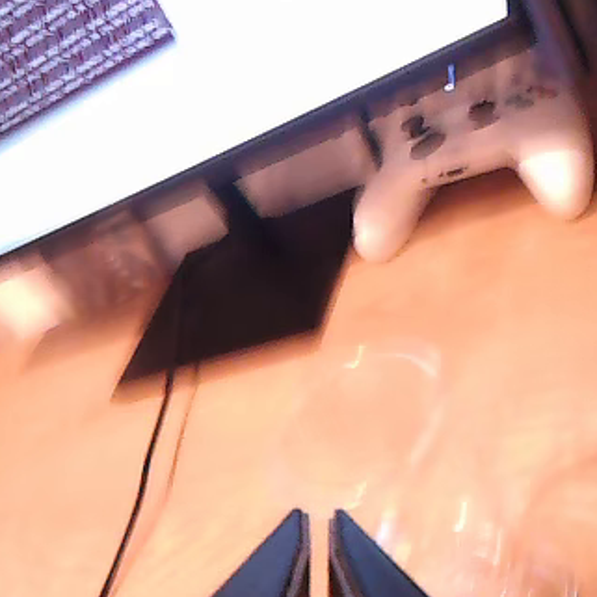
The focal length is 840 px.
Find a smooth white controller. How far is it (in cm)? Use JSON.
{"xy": [508, 116], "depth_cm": 49.8}
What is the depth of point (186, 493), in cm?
48.9
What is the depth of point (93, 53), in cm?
47.4
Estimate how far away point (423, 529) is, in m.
0.372
